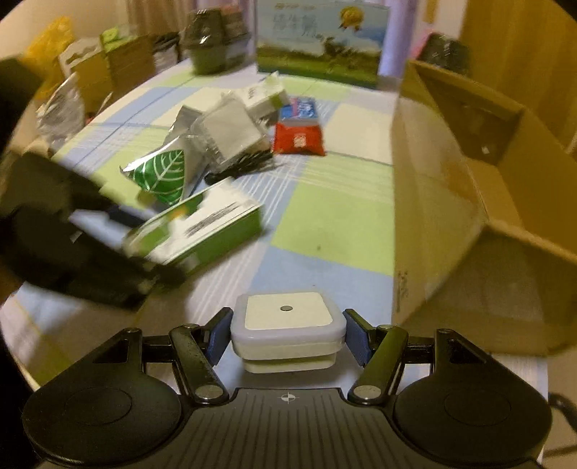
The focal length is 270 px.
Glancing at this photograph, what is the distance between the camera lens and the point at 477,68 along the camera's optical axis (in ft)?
1.482

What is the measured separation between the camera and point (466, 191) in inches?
4.12

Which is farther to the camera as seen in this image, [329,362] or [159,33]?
[159,33]

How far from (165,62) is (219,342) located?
166.6cm

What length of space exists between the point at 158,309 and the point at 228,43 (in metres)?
0.577

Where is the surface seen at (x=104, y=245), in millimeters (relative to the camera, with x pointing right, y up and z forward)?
(-91, 2, 113)

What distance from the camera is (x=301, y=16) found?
0.388 metres

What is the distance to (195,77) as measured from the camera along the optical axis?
51.6 cm

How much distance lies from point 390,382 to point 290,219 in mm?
208

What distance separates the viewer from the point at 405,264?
19.2 centimetres

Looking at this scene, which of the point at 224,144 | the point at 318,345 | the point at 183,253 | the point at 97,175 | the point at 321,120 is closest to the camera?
the point at 318,345

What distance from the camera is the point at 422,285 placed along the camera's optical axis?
0.147m

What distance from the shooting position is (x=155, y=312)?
0.635ft

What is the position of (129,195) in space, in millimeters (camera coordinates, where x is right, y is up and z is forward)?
(-185, 64, 276)

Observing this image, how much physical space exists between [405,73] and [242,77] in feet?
1.217

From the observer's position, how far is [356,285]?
0.215 m

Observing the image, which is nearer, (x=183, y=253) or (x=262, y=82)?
(x=183, y=253)

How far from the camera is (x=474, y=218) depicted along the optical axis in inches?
3.73

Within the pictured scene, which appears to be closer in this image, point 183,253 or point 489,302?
point 489,302

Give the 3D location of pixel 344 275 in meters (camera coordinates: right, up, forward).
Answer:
(0.048, -0.021, 0.221)

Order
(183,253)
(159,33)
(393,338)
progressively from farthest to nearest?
(159,33)
(183,253)
(393,338)

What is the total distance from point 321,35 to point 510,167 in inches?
16.76

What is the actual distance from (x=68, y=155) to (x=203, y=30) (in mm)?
374
